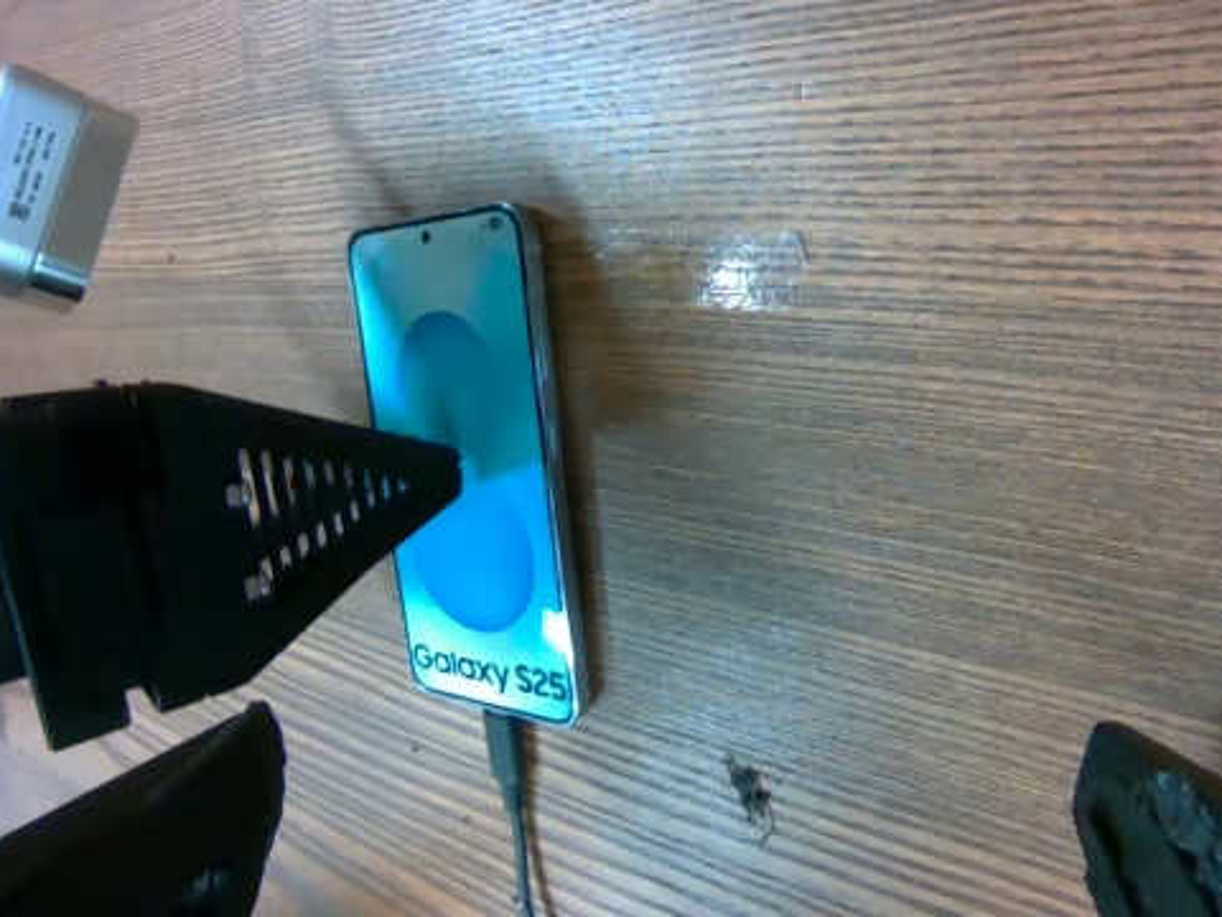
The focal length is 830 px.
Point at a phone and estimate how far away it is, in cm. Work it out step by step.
Pixel: (444, 268)
Edges: (438, 217), (502, 712)
Size in pixels = √((502 − 438)² + (712 − 217)²) = 499 px
Real size ≈ 14.3 cm
Distance = focal length × real size ÷ size in pixels = 830 × 14.3 ÷ 499 = 23.8 cm
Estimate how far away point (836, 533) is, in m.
0.192
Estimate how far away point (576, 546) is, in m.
0.232
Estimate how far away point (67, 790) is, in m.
0.449
